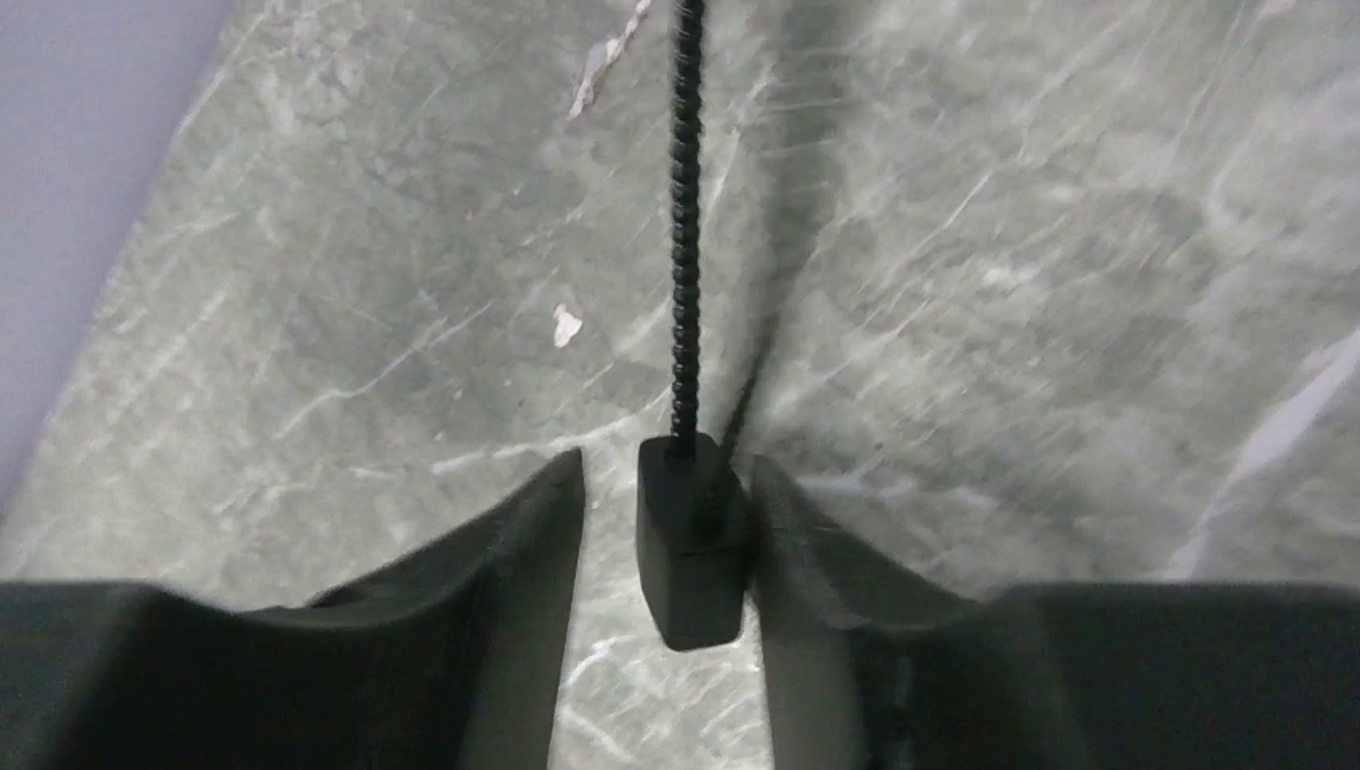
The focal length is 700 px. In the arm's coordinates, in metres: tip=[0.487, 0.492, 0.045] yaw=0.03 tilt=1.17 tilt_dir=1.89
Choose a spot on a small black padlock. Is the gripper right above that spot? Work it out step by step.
Small black padlock: at (696, 528)
Going straight down, the gripper lands at: (665, 469)
Gap right in the picture ≈ 0.017 m
Gap up in the picture ≈ -0.013 m
Picture right, in the arm's axes = (cos(yaw), sin(yaw)) = (cos(0.03), sin(0.03)) = (1.000, 0.030)
Picture up, in the arm's axes = (-sin(yaw), cos(yaw)) = (-0.030, 1.000)
Move = gap right · picture right + gap up · picture up = 0.017 · (1.000, 0.030) + (-0.013) · (-0.030, 1.000) = (0.017, -0.012) m
New position = tip + move = (0.487, 0.492) + (0.017, -0.012) = (0.504, 0.480) m
Distance to move = √(0.017² + (-0.012)²) = 0.021 m
Lined up (within 0.02 m)? 0.021 ≥ 0.02, so no
